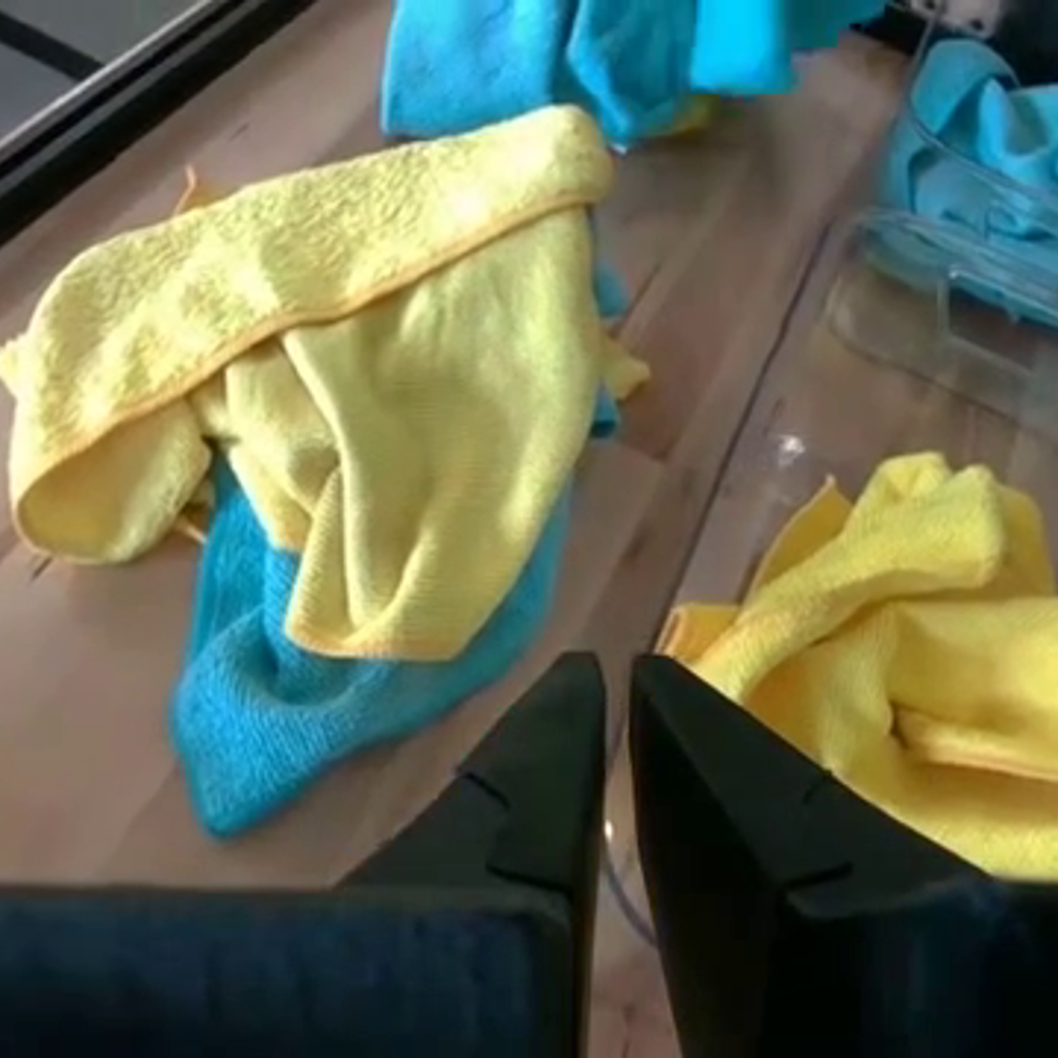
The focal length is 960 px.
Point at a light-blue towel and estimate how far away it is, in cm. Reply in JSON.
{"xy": [489, 57], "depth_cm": 43.1}
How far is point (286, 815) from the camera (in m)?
0.285
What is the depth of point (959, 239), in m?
0.430
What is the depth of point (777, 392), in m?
0.411
